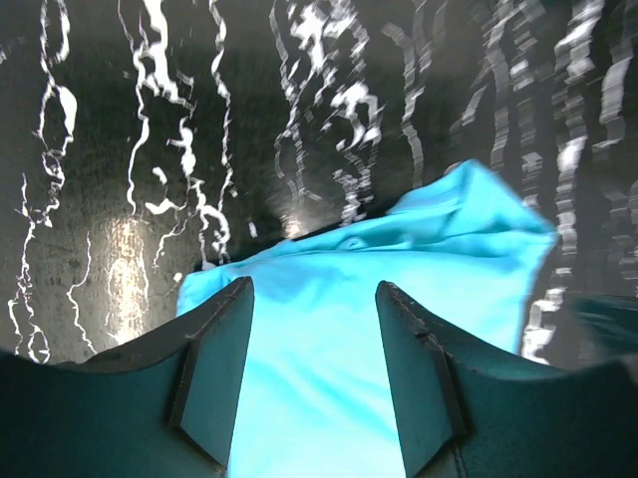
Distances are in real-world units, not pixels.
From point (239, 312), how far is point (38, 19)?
22.8 centimetres

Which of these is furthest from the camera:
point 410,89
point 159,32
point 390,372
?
point 410,89

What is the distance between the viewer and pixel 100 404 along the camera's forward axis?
48 mm

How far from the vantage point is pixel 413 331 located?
0.330 ft

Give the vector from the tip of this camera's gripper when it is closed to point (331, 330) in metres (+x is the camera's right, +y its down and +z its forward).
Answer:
(0.009, 0.039, 0.110)

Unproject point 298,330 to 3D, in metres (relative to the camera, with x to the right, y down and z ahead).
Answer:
(-0.014, 0.057, 0.253)

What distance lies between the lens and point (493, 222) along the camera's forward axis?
298 millimetres

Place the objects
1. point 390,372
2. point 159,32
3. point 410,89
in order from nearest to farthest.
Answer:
point 390,372 → point 159,32 → point 410,89

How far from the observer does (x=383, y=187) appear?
28.6 centimetres

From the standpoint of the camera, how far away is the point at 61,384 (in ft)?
0.139

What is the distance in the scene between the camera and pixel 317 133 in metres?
0.269

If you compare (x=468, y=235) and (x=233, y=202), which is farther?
(x=468, y=235)

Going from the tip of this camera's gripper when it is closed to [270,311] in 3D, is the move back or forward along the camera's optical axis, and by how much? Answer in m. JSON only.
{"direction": "forward", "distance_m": 0.096}

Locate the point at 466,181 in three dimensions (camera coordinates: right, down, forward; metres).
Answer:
(0.109, -0.046, 0.290)

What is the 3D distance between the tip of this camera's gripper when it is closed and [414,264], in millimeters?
129

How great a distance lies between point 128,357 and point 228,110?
0.691ft

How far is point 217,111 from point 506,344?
0.268 meters

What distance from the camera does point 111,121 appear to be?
0.239 meters

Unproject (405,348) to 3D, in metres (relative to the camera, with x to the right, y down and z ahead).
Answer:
(0.024, 0.030, 0.111)

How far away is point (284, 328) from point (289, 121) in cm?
13.8

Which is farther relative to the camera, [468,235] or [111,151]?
[468,235]

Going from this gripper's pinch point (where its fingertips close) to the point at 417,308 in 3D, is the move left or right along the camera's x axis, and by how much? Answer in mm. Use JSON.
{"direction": "right", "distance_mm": 31}

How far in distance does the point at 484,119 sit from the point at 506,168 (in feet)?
0.141

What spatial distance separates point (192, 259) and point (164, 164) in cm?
6.4

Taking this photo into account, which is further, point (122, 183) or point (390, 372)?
point (122, 183)

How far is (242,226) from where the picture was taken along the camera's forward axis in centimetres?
26.6

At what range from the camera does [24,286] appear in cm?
24.0
